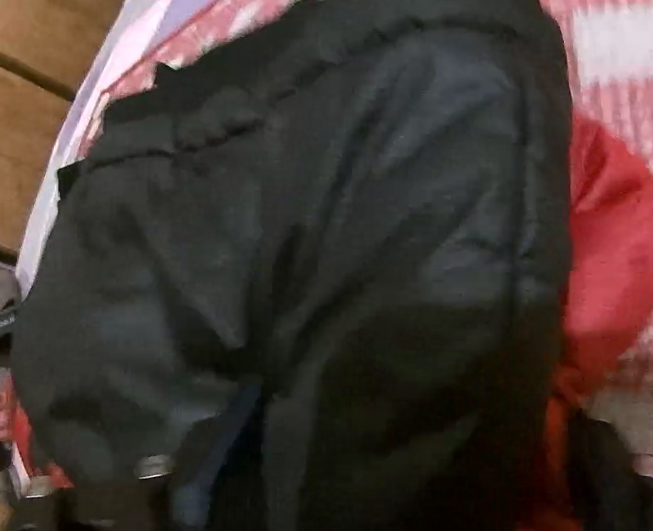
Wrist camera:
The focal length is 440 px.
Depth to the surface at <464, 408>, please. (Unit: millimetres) ~80 millimetres.
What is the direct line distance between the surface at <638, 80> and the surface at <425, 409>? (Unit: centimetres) ~14.0 centimetres.
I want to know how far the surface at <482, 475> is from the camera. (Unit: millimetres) ~76 millimetres.
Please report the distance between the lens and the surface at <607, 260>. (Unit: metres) ~0.089 metres.
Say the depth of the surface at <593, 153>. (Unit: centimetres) ~10.0 centimetres.
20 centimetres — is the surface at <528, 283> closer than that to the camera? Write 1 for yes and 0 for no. 1
